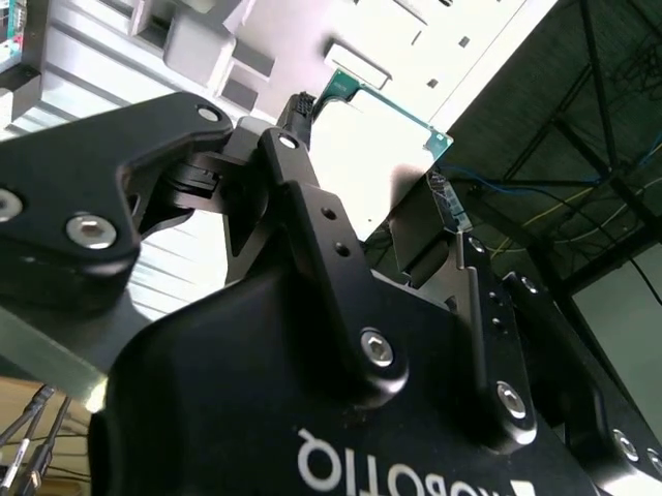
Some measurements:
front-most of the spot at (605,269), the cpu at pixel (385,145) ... The cpu at pixel (385,145).
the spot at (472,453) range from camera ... 7 centimetres.
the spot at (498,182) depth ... 131 centimetres.
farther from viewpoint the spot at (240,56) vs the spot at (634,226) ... The spot at (634,226).
